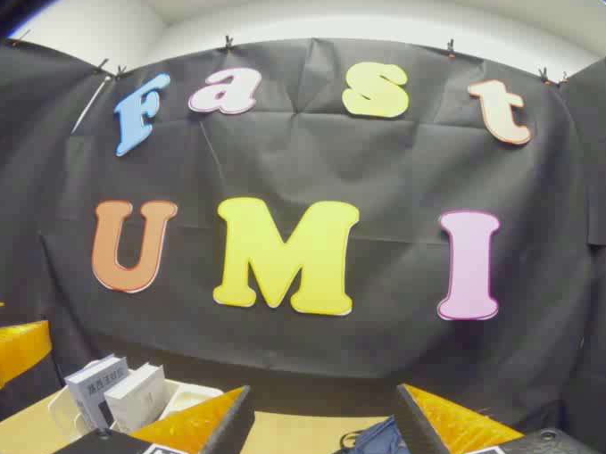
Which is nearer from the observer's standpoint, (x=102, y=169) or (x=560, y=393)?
(x=560, y=393)

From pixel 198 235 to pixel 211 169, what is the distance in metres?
0.22

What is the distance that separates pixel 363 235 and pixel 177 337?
0.59 meters

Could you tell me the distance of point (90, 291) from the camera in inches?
30.52

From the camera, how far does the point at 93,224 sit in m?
0.83

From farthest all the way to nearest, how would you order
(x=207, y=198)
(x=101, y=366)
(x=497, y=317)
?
(x=207, y=198) → (x=497, y=317) → (x=101, y=366)

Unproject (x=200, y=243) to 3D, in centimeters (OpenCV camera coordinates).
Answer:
(-27.8, 4.0, 76.6)

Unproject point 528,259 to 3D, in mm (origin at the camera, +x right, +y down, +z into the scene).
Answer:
(605, 64, 620)

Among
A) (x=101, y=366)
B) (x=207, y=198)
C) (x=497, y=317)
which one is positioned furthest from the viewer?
(x=207, y=198)

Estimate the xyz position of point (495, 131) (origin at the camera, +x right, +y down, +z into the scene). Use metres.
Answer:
(0.557, -0.361, 0.708)

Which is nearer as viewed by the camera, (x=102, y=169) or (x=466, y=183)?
(x=466, y=183)

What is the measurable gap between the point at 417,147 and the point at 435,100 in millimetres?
222

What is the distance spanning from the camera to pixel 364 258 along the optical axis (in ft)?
2.27

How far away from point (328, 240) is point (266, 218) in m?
0.17

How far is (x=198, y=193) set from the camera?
79.9cm

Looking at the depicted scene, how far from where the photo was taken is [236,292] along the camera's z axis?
0.72 meters

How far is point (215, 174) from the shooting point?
2.641 feet

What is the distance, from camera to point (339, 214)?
72.6 centimetres

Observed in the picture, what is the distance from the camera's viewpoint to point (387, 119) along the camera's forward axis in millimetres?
775

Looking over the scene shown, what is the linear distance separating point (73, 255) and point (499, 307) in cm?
136.1

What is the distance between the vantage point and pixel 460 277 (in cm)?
63.5

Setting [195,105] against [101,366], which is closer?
[101,366]

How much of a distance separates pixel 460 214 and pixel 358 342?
1.469ft
